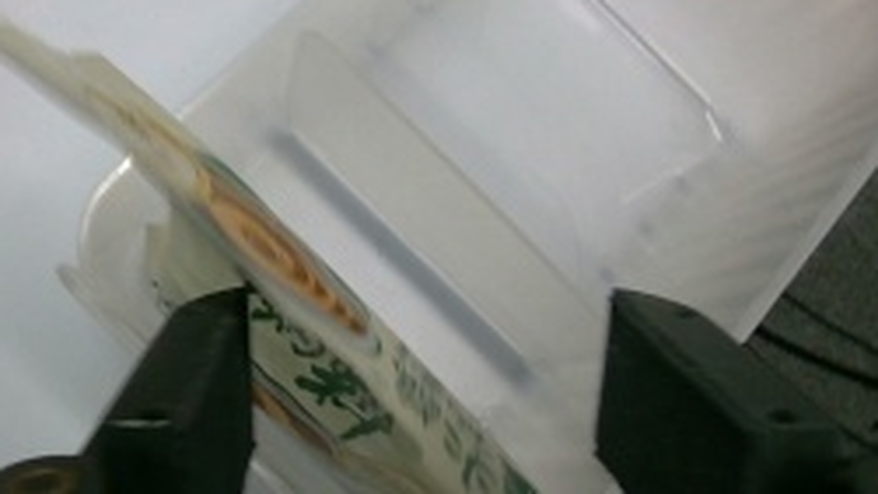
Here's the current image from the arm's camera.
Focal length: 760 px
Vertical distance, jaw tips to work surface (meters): 0.14
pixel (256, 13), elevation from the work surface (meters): 0.00
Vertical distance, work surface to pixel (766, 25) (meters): 0.04
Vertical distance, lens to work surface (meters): 0.25
